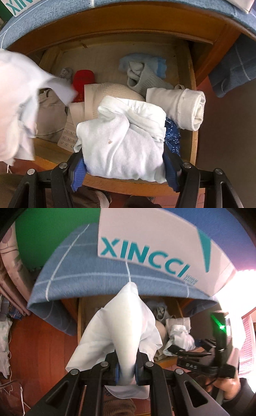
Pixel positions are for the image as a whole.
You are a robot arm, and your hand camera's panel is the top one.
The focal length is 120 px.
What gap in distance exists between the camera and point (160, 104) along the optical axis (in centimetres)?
15.6

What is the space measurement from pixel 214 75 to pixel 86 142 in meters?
0.224

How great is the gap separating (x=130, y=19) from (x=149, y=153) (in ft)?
0.449

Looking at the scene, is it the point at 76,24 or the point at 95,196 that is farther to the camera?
the point at 95,196

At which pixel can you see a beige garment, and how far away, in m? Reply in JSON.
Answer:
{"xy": [50, 115], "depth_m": 0.207}

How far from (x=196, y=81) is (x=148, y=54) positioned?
0.130m

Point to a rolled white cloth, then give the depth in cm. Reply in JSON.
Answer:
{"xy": [183, 107], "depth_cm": 13.1}

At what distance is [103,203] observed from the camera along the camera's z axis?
31.0 cm

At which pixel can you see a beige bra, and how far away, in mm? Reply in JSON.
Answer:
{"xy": [110, 92], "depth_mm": 184}

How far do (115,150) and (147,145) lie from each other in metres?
0.023

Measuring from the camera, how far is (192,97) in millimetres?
126

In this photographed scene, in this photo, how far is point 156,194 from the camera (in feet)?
0.278

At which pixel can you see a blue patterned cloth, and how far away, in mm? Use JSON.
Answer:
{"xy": [173, 136], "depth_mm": 135}

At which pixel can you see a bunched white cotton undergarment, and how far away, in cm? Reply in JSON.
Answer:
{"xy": [125, 134], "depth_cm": 8.4}

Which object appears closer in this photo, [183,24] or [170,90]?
[183,24]

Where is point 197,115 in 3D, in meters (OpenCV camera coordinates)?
(0.089, 0.014, 0.131)

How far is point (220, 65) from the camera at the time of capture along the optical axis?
0.143m

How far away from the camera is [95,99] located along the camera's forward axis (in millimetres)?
185

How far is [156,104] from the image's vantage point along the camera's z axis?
6.35 inches

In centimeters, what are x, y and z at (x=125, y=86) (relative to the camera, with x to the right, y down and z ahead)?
(-0.5, -2.9, 19.1)

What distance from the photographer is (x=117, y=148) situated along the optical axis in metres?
0.078

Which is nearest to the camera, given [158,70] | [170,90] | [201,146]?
[170,90]
